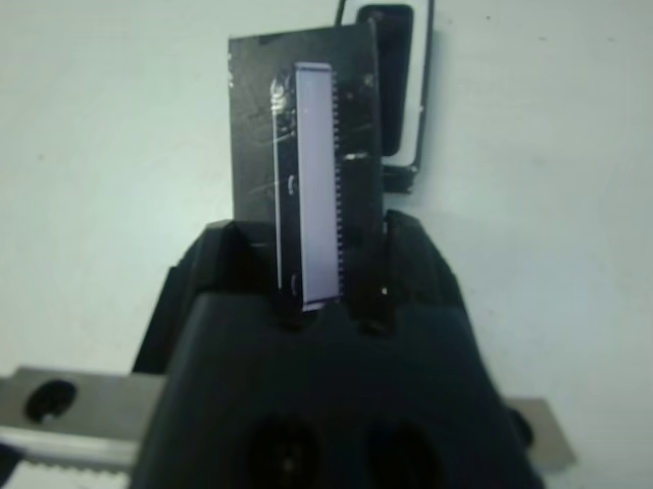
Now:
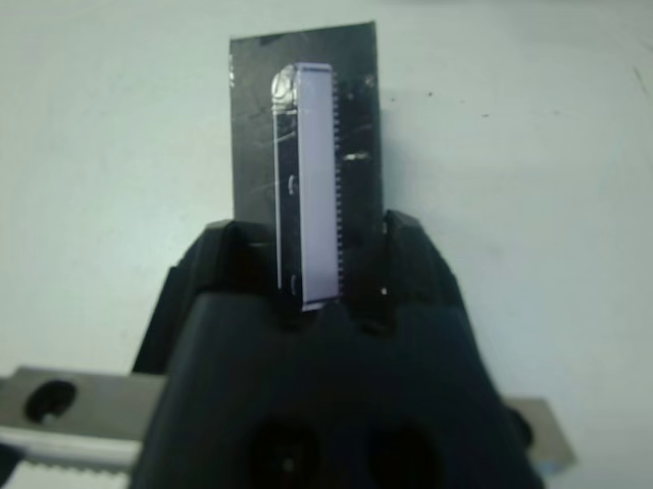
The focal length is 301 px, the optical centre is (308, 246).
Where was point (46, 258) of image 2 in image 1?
[130, 163]
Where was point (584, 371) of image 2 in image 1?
[615, 268]
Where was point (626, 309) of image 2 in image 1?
out of view
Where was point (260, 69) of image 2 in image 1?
moved
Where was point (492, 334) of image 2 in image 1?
[529, 233]
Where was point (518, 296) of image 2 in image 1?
[559, 202]
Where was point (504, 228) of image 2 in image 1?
[552, 141]
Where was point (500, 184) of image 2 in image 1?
[552, 101]
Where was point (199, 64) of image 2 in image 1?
out of view
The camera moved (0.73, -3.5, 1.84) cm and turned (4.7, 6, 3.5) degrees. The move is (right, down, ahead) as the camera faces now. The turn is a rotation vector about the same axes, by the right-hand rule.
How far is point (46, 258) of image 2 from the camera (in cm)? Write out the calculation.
Same point in image 1: (130, 163)
Lens distortion: small
With the camera's turn undone = (130, 163) rotated by (-4.7, -6, -3.5) degrees = (84, 197)
Parallax in y = 197 - 258 = -61 px
Pixels from centre = 197 - 246 = -49 px
Depth = (focal length × move down - pixels from centre × move ahead) / parallax = (301 × (-3.5) - (-49) × 1.84) / (-61) = (-1053.5 - (-90.16)) / (-61) = -963.34 / (-61) = 15.8 cm
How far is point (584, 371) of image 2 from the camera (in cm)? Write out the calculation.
Same point in image 1: (615, 268)
Lens distortion: too large to triangulate
Depth by eye ≈ 11.1 cm
